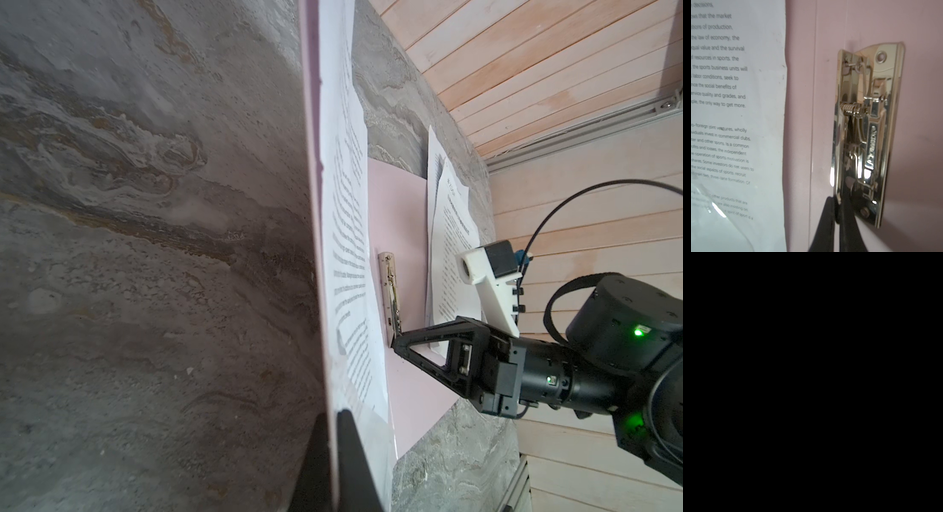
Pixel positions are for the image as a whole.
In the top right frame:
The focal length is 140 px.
claw tip to the metal clip seen at x=868, y=130 distance - 5.3 cm
